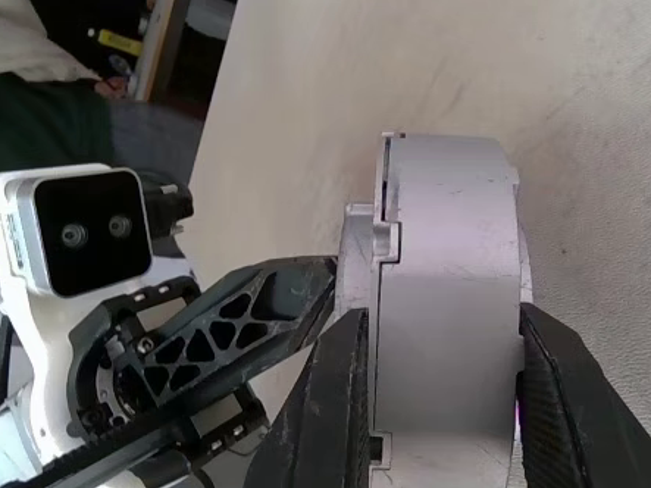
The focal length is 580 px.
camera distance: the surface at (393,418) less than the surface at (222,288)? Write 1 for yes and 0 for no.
1
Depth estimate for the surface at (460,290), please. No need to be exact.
That's 9 cm.
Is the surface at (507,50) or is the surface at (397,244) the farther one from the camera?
The surface at (507,50) is deeper.
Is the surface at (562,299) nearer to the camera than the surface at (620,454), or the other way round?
the surface at (620,454)
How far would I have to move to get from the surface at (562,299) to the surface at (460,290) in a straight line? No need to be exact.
It comes to 7 cm.
